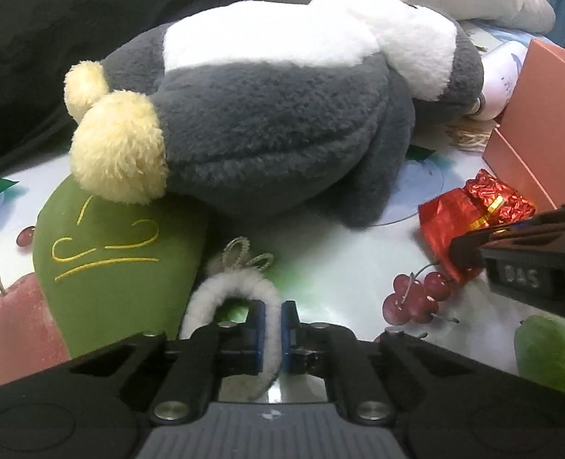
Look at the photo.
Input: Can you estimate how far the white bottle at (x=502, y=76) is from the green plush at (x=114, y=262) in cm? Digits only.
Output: 36.6
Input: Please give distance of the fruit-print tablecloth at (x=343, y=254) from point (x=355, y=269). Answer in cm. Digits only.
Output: 1.2
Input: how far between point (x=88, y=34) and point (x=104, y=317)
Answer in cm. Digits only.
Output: 23.3
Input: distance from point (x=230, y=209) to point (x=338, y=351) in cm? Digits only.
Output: 8.5
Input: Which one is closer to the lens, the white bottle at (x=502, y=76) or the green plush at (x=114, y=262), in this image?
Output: green plush
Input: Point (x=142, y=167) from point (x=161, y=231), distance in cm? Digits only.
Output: 3.4
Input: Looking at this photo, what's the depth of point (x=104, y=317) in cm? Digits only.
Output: 12.2
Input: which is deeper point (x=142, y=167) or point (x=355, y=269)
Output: point (x=355, y=269)
